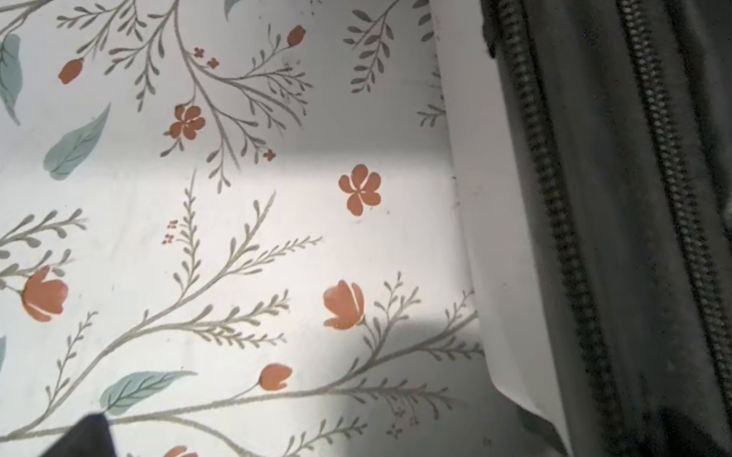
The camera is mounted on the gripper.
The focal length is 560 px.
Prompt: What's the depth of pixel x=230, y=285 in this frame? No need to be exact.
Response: about 21 centimeters

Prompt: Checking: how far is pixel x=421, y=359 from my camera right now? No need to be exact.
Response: about 21 centimeters

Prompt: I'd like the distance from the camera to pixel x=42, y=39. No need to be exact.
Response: about 21 centimeters

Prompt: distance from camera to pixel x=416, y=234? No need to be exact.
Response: about 21 centimeters

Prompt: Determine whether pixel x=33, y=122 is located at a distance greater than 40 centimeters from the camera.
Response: no

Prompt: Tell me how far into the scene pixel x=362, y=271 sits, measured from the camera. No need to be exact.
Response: about 21 centimeters

